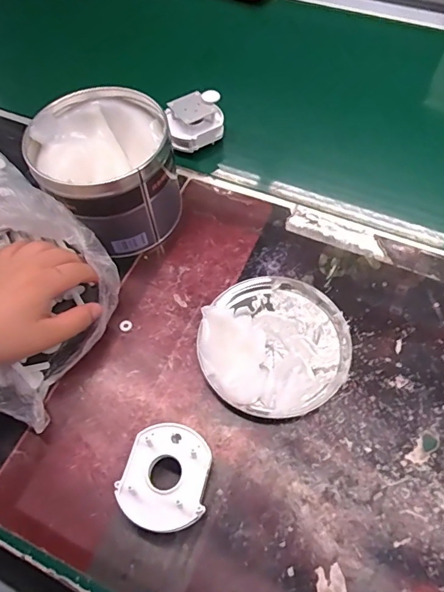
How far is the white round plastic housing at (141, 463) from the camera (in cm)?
33.0
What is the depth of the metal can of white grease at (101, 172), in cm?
44.3
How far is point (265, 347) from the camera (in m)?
0.370
